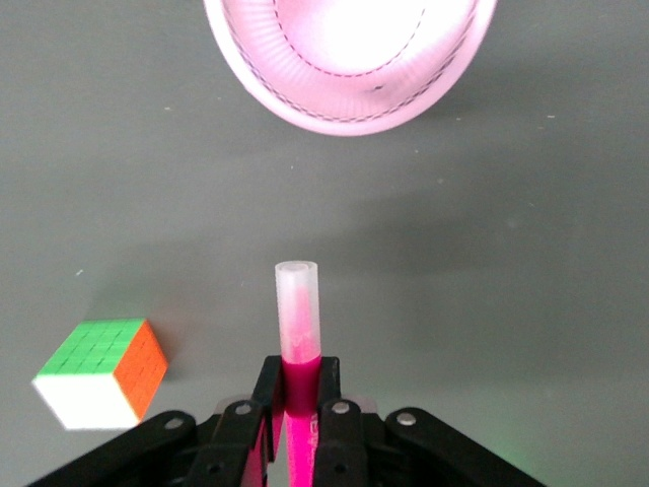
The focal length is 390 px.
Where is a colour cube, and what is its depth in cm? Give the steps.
Location: (99, 380)
Edge pixels: (99, 321), (99, 428)
Size in the image = 428 - 321 = 107 px
True size ≈ 8.5 cm
Depth = focal length * true size / size in the image = 390 * 8.5 / 107 = 31.0 cm
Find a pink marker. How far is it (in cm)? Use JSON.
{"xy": [296, 276], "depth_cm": 14.5}
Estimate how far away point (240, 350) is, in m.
0.344
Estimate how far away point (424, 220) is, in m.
0.267
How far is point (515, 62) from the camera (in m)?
0.214
